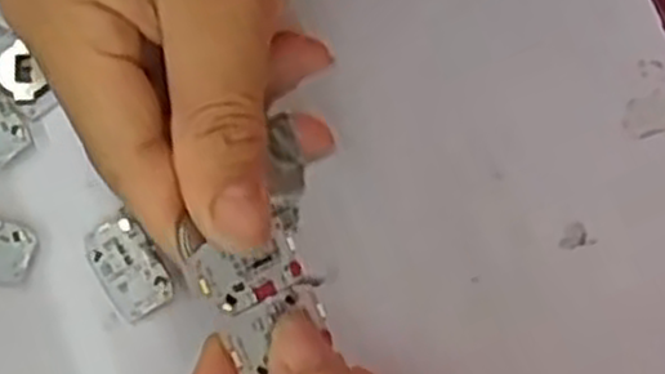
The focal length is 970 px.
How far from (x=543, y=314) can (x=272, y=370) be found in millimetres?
114

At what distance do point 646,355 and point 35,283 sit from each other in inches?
7.40

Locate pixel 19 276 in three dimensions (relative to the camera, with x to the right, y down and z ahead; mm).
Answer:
(-95, 27, 291)

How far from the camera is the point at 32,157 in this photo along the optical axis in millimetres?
300

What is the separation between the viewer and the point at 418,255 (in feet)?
1.00

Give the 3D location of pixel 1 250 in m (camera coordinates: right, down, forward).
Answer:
(-0.100, 0.019, 0.290)

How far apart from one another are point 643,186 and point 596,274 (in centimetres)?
3.3

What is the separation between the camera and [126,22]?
8.80 inches

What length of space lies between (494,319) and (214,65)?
0.430ft

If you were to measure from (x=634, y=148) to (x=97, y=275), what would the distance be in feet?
0.57

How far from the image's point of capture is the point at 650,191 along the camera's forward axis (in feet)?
1.04

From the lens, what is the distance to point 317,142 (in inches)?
10.02

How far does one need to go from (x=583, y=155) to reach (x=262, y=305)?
5.37 inches

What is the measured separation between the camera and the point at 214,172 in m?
0.22

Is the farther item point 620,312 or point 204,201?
point 620,312

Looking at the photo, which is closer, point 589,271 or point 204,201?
point 204,201

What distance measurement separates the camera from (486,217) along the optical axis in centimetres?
31.1

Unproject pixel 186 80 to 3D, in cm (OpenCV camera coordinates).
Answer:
(-3.4, -2.4, 22.2)

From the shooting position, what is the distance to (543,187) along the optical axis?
0.32m

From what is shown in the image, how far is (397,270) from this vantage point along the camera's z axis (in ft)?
1.00
